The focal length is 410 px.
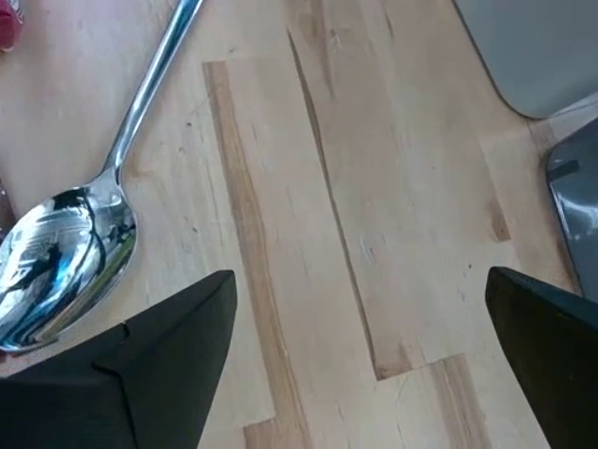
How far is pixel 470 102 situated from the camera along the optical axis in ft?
0.687

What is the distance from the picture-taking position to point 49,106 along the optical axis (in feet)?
0.562

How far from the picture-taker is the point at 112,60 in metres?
0.180

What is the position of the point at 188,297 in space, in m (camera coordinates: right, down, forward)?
(-0.023, 0.015, 0.088)

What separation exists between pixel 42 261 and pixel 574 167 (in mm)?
228

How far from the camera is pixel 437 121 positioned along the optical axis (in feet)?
0.667

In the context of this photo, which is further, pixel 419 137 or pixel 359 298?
pixel 419 137

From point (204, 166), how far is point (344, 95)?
76 millimetres

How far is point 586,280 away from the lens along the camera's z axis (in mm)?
190

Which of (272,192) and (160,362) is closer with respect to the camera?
(160,362)

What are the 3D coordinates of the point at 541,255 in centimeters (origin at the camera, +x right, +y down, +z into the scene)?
(12.4, 1.6, 19.7)

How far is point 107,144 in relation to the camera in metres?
0.172

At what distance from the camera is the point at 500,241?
0.638 ft

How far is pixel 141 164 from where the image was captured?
173mm

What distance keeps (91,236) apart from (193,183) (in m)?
0.045

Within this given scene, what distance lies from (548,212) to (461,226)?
0.177 ft

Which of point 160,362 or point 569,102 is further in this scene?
point 569,102
